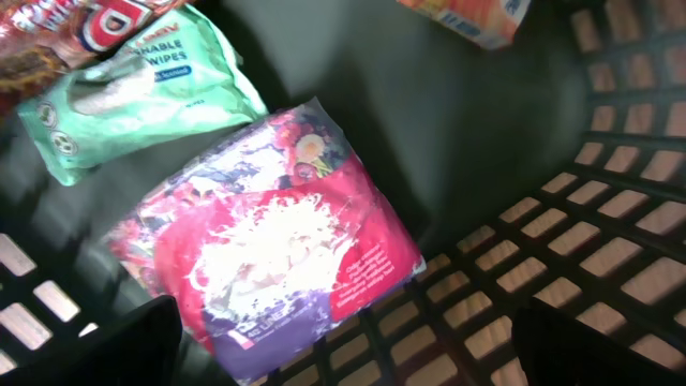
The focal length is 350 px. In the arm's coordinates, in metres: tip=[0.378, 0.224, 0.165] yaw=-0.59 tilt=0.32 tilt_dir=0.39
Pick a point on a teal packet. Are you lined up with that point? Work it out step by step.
Teal packet: at (169, 91)
Where the gripper would land: (314, 228)
Error right in the picture ≈ -0.069 m
Error up in the picture ≈ 0.068 m
Picture right, in the arm's axes = (cos(yaw), sin(yaw)) = (cos(-0.59), sin(-0.59)) = (0.831, -0.556)
Picture up, in the arm's axes = (-sin(yaw), cos(yaw)) = (0.556, 0.831)
Move = error right × picture right + error up × picture up = -0.069 × (0.831, -0.556) + 0.068 × (0.556, 0.831) = (-0.020, 0.095) m
New position = tip + move = (0.378, 0.224) + (-0.020, 0.095) = (0.358, 0.319) m
Distance to move = √((-0.020)² + 0.095²) = 0.097 m
Lined up (within 0.02 m)? 0.097 ≥ 0.02, so no
